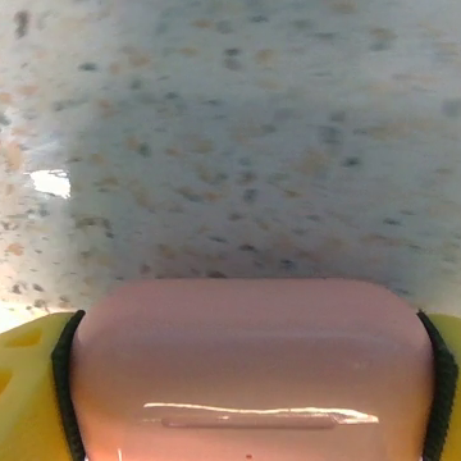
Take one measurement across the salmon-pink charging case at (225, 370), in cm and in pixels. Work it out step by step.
True size ~ 5.4 cm
Edge pixels: (71, 370), (432, 370)
Size in the image = 432 - 71 = 361 px
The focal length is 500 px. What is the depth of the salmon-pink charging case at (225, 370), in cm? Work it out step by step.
Depth = focal length * true size / size in the image = 500 * 5.4 / 361 = 7.5 cm
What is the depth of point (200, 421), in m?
0.072
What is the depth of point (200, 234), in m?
0.095
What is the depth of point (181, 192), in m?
0.092
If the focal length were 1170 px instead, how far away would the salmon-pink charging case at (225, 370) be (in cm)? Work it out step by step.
Depth = focal length * true size / size in the image = 1170 * 5.4 / 361 = 17.5 cm
